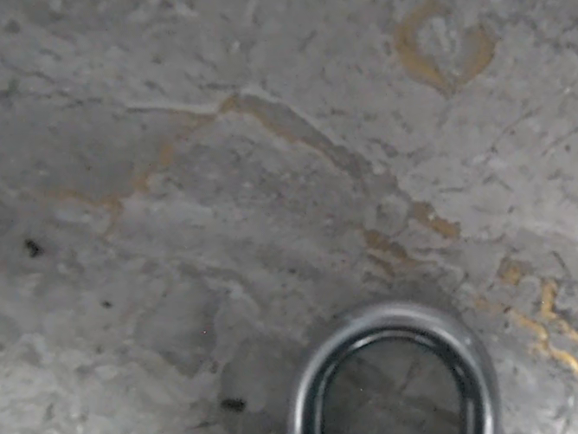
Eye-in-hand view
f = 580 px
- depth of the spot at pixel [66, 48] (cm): 9.5
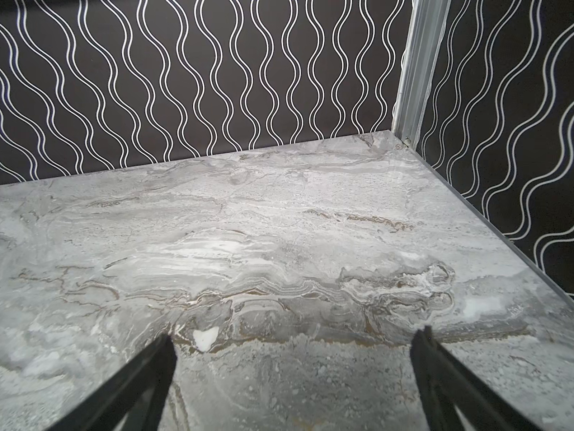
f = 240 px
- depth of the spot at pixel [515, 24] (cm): 24.2
